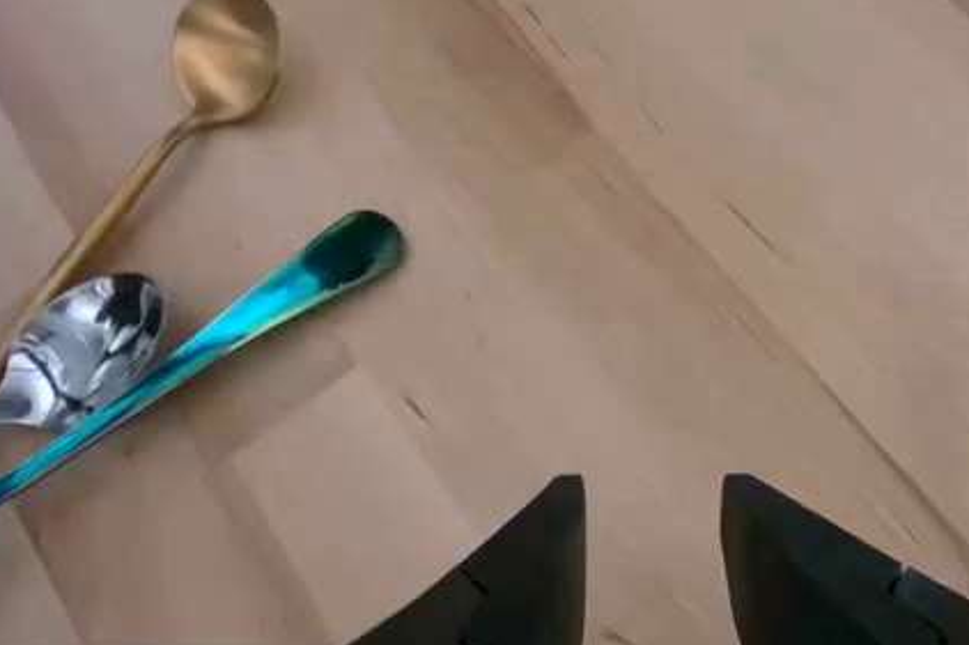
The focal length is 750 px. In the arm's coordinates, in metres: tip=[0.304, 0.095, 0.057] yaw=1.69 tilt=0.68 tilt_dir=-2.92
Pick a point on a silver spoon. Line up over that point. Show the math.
Silver spoon: pixel (76, 340)
Spot straight below the gripper: (663, 548)
Error right in the image ≈ -0.146 m
Error up in the image ≈ 0.050 m
Image right, in the arm's axes = (cos(yaw), sin(yaw)) = (cos(1.69), sin(1.69)) = (-0.119, 0.993)
Image up, in the arm's axes = (-sin(yaw), cos(yaw)) = (-0.993, -0.119)
Move = error right · image right + error up · image up = -0.146 · (-0.119, 0.993) + 0.050 · (-0.993, -0.119) = (-0.032, -0.151) m
Target = tip + move = (0.304, 0.095) + (-0.032, -0.151) = (0.272, -0.056) m
Length of the move = √((-0.032)² + (-0.151)²) = 0.154 m
Lined up to begin with (within 0.02 m)? 0.154 ≥ 0.02, so no
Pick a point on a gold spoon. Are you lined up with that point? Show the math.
Gold spoon: pixel (210, 60)
Spot straight below the gripper: (663, 548)
Error right in the image ≈ -0.127 m
Error up in the image ≈ 0.135 m
Image right, in the arm's axes = (cos(yaw), sin(yaw)) = (cos(1.69), sin(1.69)) = (-0.119, 0.993)
Image up, in the arm's axes = (-sin(yaw), cos(yaw)) = (-0.993, -0.119)
Move = error right · image right + error up · image up = -0.127 · (-0.119, 0.993) + 0.135 · (-0.993, -0.119) = (-0.119, -0.142) m
Target = tip + move = (0.304, 0.095) + (-0.119, -0.142) = (0.185, -0.047) m
Length of the move = √((-0.119)² + (-0.142)²) = 0.185 m
Lined up (within 0.02 m)? 0.185 ≥ 0.02, so no
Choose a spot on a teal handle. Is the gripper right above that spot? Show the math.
Teal handle: pixel (233, 322)
Spot straight below the gripper: (663, 548)
Error right in the image ≈ -0.109 m
Error up in the image ≈ 0.055 m
Image right, in the arm's axes = (cos(yaw), sin(yaw)) = (cos(1.69), sin(1.69)) = (-0.119, 0.993)
Image up, in the arm's axes = (-sin(yaw), cos(yaw)) = (-0.993, -0.119)
Move = error right · image right + error up · image up = -0.109 · (-0.119, 0.993) + 0.055 · (-0.993, -0.119) = (-0.042, -0.115) m
Target = tip + move = (0.304, 0.095) + (-0.042, -0.115) = (0.262, -0.020) m
Length of the move = √((-0.042)² + (-0.115)²) = 0.122 m
Lined up (within 0.02 m)? 0.122 ≥ 0.02, so no
